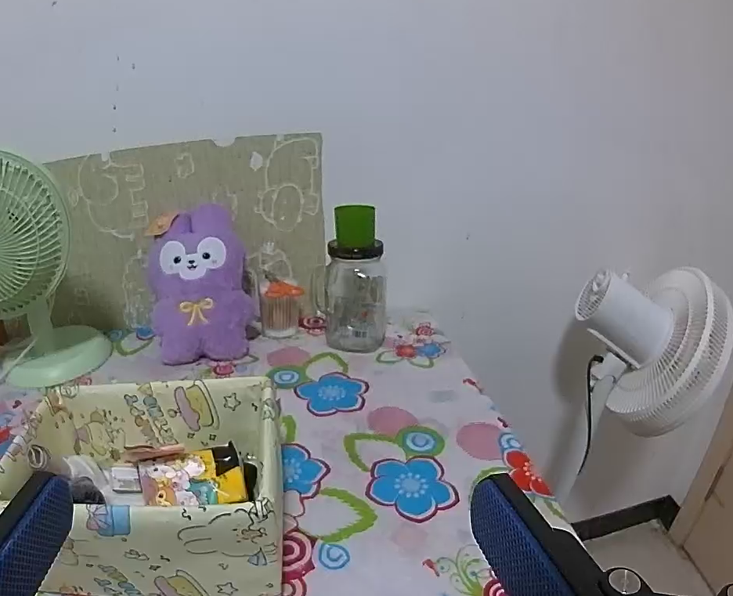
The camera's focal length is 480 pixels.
Weighing the spot at pixel (1, 449) against the spot at pixel (49, 144) for camera distance, the nearer is the spot at pixel (1, 449).
Checking the spot at pixel (683, 395) against the spot at pixel (97, 326), the farther from the camera turns out to be the spot at pixel (97, 326).
As far as I can tell, the spot at pixel (328, 560) is 0.32 metres from the camera.
Measured from the camera, the spot at pixel (311, 483) is 0.40 metres away.
The spot at pixel (532, 537) sits 0.09 metres from the camera.
